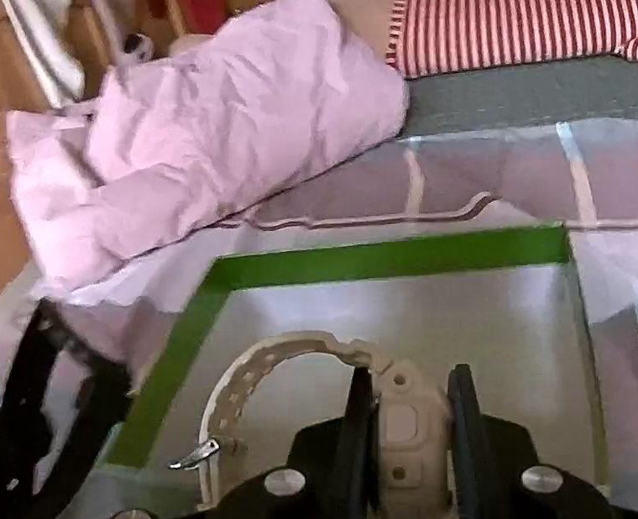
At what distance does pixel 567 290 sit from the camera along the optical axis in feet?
1.065

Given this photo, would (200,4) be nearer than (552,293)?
No

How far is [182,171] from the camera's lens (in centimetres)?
60.6

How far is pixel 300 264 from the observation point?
40.3 cm

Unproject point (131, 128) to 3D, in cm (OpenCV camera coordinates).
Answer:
(-25.6, -17.1, 64.7)

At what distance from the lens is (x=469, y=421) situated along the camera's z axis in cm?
8.9

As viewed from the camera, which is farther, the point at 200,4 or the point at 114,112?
the point at 200,4

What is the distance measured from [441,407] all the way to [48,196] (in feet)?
2.117

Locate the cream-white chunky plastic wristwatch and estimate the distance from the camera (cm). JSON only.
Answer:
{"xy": [410, 444], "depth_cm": 9.8}

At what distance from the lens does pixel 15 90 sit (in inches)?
25.86

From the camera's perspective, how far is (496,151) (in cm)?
58.9

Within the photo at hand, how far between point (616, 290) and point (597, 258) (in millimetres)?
51

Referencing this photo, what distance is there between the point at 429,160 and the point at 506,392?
0.370 meters

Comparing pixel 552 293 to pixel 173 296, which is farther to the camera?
pixel 173 296

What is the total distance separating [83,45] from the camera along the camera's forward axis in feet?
2.554

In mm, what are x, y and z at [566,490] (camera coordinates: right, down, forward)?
(36, 36, 66)

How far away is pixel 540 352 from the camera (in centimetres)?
32.1

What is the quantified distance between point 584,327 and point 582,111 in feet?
1.620
